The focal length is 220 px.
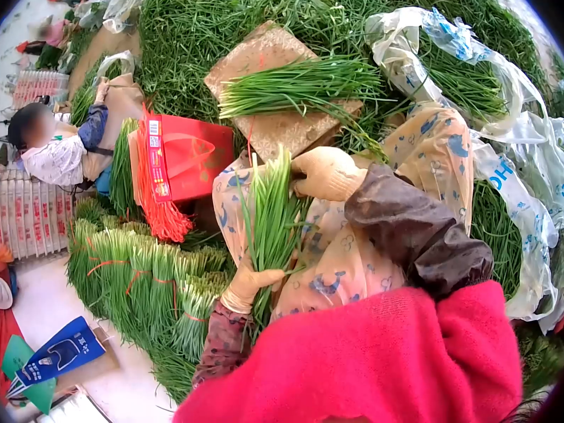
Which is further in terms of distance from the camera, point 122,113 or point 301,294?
point 122,113

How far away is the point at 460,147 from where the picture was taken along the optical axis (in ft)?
0.887

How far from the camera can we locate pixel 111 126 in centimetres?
78.2

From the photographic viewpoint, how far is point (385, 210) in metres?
0.258

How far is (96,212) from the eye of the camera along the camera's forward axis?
95.9 cm

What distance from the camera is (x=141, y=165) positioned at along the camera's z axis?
0.572m

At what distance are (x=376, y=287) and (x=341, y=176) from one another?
0.525ft

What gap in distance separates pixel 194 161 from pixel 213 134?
0.181 m

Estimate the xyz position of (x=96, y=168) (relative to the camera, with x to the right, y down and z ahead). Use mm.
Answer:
(-970, -235, 808)

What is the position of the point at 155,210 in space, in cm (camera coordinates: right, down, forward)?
(-37.6, -0.3, 56.8)

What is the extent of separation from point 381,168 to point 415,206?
75mm

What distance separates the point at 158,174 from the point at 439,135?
69.1cm

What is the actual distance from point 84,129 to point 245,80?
32.85 inches

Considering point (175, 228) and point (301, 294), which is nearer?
point (301, 294)

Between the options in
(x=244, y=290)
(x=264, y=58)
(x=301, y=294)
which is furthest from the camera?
(x=264, y=58)

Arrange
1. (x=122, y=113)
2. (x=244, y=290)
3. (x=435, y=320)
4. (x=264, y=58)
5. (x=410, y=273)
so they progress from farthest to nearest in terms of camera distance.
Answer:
(x=122, y=113) > (x=264, y=58) > (x=244, y=290) > (x=410, y=273) > (x=435, y=320)

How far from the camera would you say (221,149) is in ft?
2.662

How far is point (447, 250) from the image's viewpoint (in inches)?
8.13

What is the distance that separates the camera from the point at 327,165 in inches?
11.90

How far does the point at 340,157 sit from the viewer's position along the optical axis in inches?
12.32

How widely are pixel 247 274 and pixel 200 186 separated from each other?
450mm

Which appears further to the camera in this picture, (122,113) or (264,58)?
(122,113)

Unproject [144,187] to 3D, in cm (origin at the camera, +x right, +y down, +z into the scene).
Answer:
(-43.1, -7.8, 57.8)
